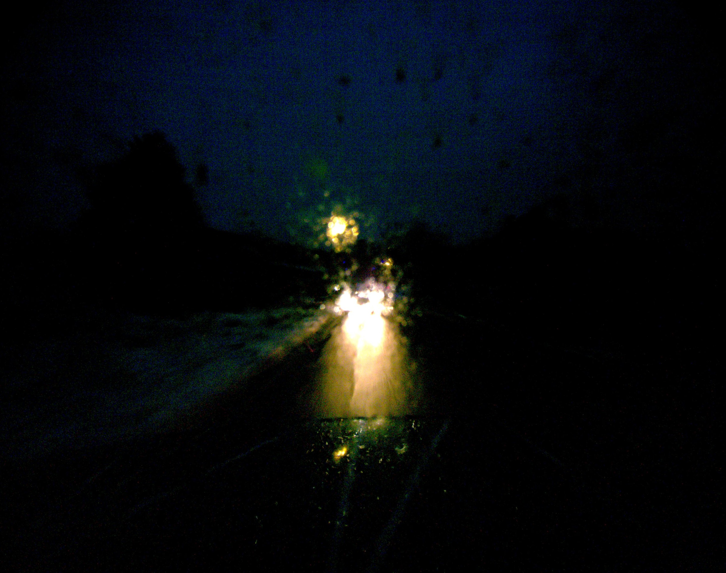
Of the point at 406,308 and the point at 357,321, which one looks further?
the point at 406,308

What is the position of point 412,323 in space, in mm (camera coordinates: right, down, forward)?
(2407, 1662, 12624)

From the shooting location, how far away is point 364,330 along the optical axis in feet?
32.1

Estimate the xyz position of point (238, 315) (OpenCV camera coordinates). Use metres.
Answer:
(-7.64, 1.57, 15.41)

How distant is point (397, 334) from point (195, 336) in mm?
7214

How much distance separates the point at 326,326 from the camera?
35.9ft

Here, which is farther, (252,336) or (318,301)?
(318,301)

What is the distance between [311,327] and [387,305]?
1396 cm

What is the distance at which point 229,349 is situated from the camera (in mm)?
7442

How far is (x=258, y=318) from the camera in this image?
14.7 m

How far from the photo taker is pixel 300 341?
7.79 metres

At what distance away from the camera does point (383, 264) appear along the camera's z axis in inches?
1303

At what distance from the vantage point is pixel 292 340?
8.04m

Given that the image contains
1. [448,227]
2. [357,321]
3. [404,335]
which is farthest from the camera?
[448,227]

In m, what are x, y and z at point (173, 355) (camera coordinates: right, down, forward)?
(-5.04, 1.75, 6.73)

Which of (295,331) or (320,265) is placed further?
(320,265)

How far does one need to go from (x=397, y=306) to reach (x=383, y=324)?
11686mm

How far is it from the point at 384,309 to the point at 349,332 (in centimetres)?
1098

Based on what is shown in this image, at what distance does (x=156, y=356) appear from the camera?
6.80 metres

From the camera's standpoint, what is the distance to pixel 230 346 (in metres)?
7.96

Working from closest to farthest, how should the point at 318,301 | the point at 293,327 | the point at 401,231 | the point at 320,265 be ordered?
the point at 293,327, the point at 318,301, the point at 401,231, the point at 320,265

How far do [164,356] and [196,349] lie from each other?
888 mm

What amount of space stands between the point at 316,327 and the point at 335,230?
40.0 ft
